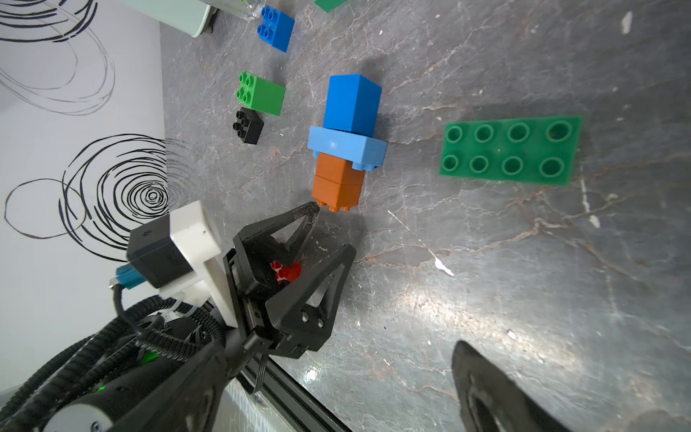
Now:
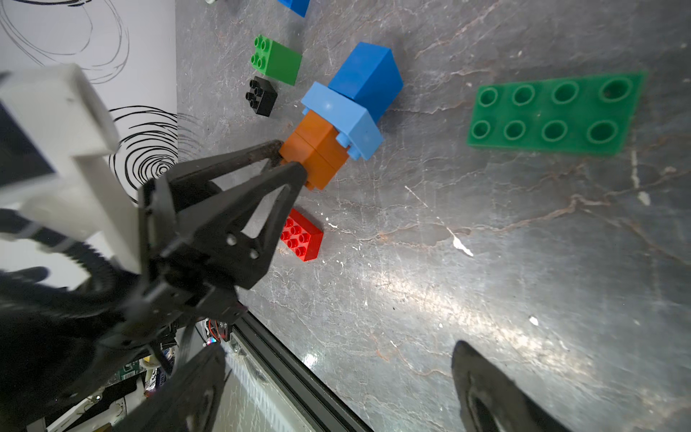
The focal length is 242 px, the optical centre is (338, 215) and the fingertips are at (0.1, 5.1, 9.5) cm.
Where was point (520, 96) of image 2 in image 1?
[481, 134]
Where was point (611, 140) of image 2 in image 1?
[559, 175]
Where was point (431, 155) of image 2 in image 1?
[409, 182]
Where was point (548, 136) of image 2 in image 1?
[508, 170]
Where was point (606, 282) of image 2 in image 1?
[570, 297]
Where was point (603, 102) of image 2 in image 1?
[549, 141]
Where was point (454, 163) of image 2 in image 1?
[430, 189]
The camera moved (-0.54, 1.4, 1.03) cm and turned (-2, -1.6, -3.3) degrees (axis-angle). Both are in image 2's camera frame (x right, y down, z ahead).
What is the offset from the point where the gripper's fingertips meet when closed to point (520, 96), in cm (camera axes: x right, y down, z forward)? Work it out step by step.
In image 1: (481, 134)
Lens distortion: small
Without the rotation = (481, 134) rotated by (2, 1.6, 3.3) degrees = (497, 132)
Parallax in y = 132 - 96 = 36 px
Pixels from centre = 132 - 215 = -83 px
Depth = (focal length * move down - pixels from centre * move ahead) / parallax = (242 * 1.4 - (-83) * 1.03) / 36 = (338.8 - (-85.49)) / 36 = 424.29 / 36 = 11.8 cm
Right of the camera ≈ 8.9 cm
Down from the camera ≈ -5.4 cm
Offset = (right, down, depth) - fingertips = (8.9, -5.4, 11.8) - (0.1, 5.1, 9.5) = (8.8, -10.5, 2.3) cm
Between the fingers? no
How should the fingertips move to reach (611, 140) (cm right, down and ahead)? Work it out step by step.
In image 1: (559, 175)
Lens distortion: small
Without the rotation = (559, 175) rotated by (2, 1.6, 3.3) degrees = (575, 179)
Parallax in y = 179 - 140 = 39 px
Pixels from centre = 179 - 215 = -36 px
Depth = (focal length * move down - pixels from centre * move ahead) / parallax = (242 * 1.4 - (-36) * 1.03) / 39 = (338.8 - (-37.08)) / 39 = 375.88 / 39 = 9.6 cm
Right of the camera ≈ 10.9 cm
Down from the camera ≈ -2.8 cm
Offset = (right, down, depth) - fingertips = (10.9, -2.8, 9.6) - (0.1, 5.1, 9.5) = (10.8, -7.9, 0.1) cm
Between the fingers? no
